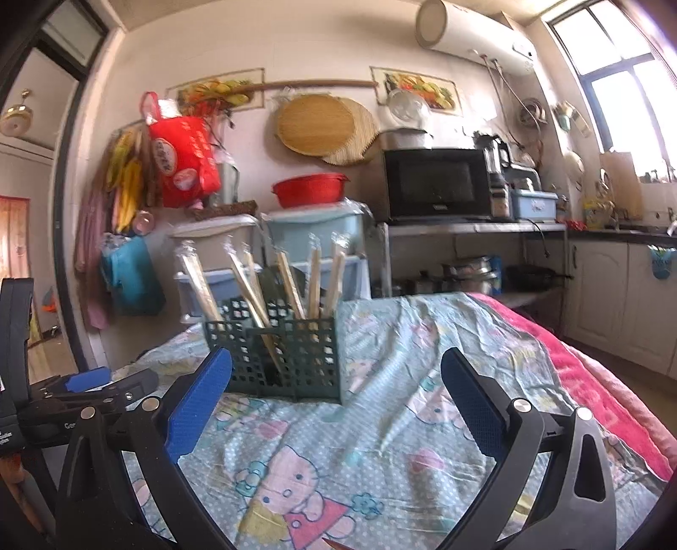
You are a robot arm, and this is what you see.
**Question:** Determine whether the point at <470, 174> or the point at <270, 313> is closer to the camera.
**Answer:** Looks like the point at <270, 313>.

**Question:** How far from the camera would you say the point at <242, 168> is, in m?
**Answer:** 1.09 m from the camera.

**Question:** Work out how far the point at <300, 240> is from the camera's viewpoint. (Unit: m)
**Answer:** Maybe 0.84 m.

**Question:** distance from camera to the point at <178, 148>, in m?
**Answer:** Roughly 0.80 m.

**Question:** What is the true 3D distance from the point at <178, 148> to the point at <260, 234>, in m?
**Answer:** I'd say 0.52 m.

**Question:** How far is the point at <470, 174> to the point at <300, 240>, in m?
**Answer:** Around 0.64 m, point to point.

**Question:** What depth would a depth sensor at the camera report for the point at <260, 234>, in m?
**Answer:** 0.89 m.

